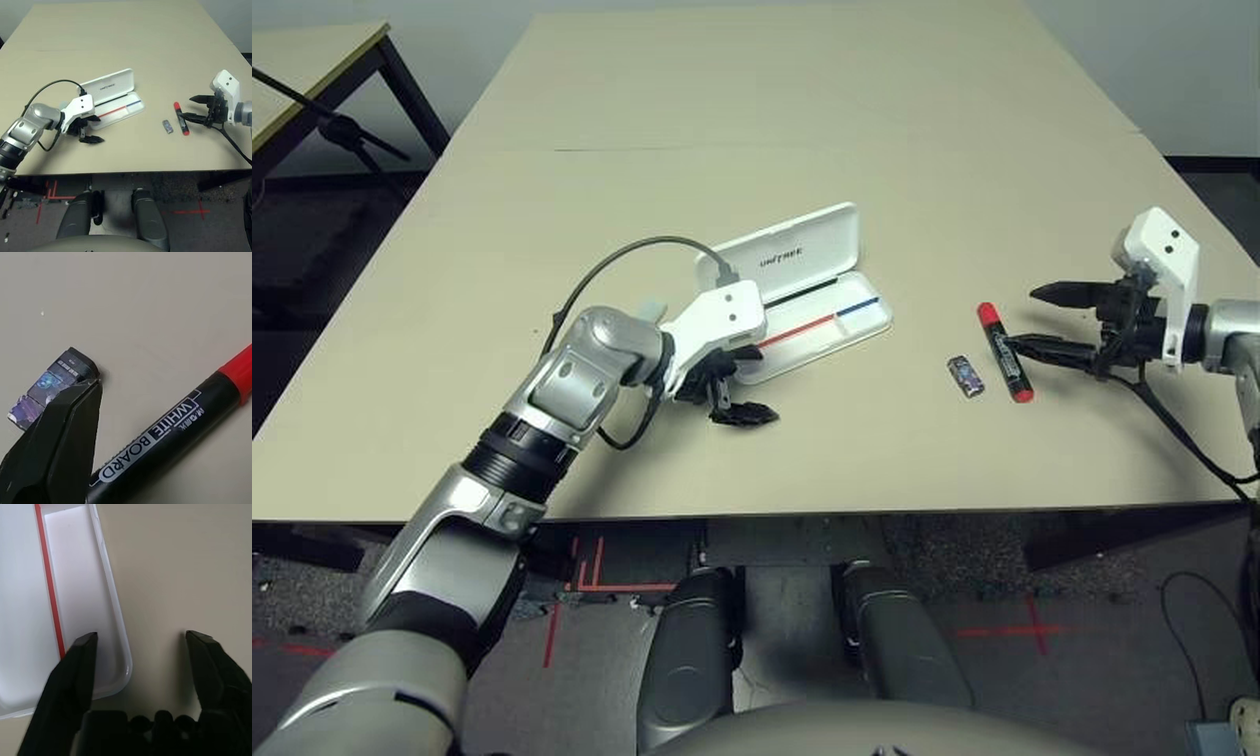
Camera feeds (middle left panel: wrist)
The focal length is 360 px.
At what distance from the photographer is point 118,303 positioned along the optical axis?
0.629 feet

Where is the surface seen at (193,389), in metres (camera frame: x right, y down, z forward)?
(0.033, 0.005, 0.168)

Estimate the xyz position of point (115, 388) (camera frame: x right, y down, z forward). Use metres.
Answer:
(-0.005, 0.005, 0.174)

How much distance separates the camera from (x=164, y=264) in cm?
19.7

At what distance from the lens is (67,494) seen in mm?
90

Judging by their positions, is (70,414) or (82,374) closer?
(70,414)

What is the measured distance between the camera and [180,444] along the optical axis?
0.149 meters

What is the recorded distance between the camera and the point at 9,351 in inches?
7.43

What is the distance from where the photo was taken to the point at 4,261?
0.210m

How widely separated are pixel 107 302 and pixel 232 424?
9.2 cm

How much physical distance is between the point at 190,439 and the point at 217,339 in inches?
2.16

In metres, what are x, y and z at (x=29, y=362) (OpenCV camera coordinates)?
(-0.047, -0.008, 0.185)

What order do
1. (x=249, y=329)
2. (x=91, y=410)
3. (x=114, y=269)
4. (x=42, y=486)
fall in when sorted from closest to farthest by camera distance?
(x=42, y=486), (x=91, y=410), (x=249, y=329), (x=114, y=269)

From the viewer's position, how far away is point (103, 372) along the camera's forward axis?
7.04 inches

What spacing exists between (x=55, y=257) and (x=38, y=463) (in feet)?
0.511

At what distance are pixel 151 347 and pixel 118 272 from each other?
0.051 meters

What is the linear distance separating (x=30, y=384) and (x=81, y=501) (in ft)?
0.299

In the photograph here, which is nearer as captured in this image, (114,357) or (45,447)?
(45,447)

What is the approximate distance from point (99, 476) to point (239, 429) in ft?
0.213

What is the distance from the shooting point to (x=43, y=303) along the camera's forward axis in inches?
7.80

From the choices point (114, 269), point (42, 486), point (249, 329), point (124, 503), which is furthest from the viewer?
point (114, 269)

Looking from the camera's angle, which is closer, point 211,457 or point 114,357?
point 211,457

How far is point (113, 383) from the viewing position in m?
0.175
